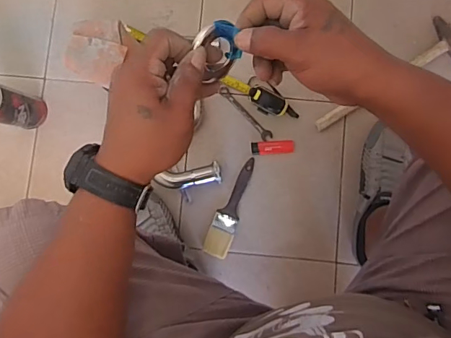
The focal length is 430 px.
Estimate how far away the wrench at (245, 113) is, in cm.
84.7
